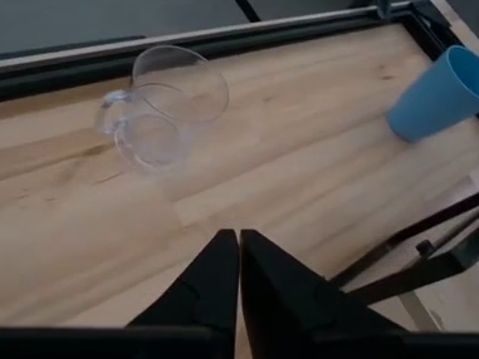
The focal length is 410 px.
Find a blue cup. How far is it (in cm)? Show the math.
Position in the image: (455, 91)
Opposite edges: (419, 76), (461, 120)
Apparent size = sqrt((461 - 419)**2 + (120 - 76)**2) = 61 px
True size ~ 6.6 cm
Depth = focal length * true size / apparent size = 410 * 6.6 / 61 = 44.4 cm
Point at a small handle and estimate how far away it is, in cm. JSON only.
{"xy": [122, 94], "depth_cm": 28.2}
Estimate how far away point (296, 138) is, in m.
0.432
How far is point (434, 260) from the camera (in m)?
0.187
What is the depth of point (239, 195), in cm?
37.2
